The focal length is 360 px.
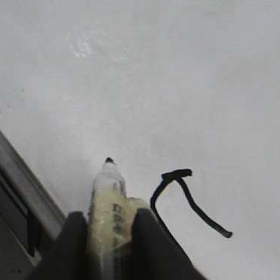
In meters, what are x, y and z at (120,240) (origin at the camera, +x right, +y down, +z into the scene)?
(-0.006, 0.033, 0.117)

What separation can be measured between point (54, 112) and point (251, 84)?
0.496ft

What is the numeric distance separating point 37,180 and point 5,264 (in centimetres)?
89.2

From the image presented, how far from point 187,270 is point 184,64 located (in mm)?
195

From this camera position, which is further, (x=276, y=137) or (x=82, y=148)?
(x=82, y=148)

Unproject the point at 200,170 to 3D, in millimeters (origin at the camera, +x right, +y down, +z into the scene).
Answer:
(41, 20, 248)

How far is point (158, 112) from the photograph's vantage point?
262 millimetres

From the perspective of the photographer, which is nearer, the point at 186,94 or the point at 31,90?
the point at 186,94

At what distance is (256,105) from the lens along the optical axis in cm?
23.8

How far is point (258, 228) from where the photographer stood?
23.3 cm

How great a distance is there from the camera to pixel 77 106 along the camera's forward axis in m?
0.286

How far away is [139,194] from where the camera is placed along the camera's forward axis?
263mm

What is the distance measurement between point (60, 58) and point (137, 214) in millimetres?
215

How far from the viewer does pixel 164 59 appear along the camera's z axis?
262 millimetres

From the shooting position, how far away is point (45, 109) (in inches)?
11.72

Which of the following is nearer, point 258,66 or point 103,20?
point 258,66

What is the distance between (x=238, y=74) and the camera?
0.244m
